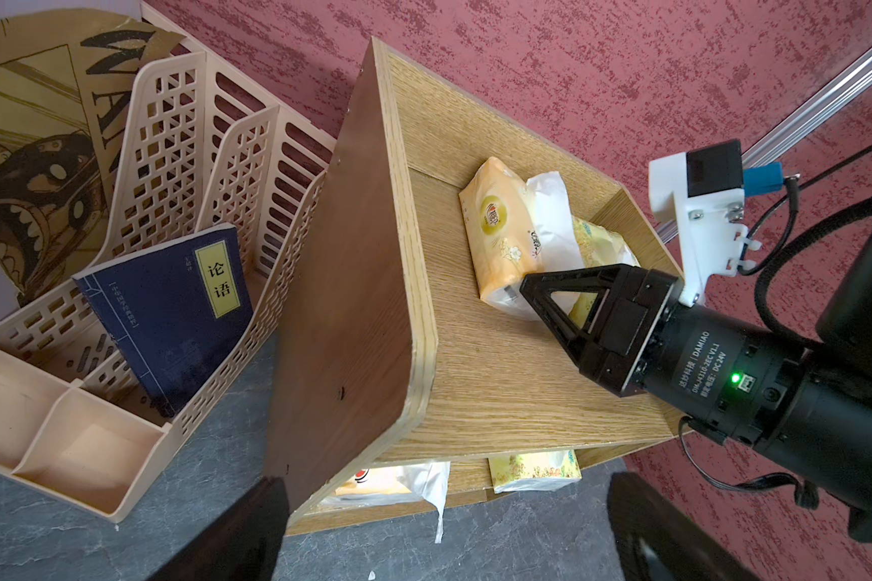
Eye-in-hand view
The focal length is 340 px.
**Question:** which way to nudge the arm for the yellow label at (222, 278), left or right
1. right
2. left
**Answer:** 2

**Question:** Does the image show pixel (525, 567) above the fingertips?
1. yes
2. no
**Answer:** 2

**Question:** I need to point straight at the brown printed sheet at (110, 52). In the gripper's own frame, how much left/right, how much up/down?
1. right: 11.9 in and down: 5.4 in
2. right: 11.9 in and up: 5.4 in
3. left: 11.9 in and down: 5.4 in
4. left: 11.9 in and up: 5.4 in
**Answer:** 4

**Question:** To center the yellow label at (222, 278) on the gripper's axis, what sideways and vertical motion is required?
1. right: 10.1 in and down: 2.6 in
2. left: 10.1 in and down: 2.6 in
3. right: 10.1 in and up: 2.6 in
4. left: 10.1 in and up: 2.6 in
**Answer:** 2

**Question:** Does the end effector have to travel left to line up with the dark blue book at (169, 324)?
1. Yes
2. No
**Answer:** 1

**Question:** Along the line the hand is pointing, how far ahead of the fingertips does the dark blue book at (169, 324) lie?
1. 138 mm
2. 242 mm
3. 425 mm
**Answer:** 2

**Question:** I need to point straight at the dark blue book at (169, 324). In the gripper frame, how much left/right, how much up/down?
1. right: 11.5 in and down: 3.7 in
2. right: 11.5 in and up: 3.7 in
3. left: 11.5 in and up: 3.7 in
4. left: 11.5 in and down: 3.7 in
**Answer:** 4

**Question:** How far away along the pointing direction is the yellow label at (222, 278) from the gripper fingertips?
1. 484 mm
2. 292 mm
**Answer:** 2

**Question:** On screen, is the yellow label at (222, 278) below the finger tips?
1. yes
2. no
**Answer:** 2

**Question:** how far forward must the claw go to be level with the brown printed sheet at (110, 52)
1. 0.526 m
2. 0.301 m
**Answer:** 2

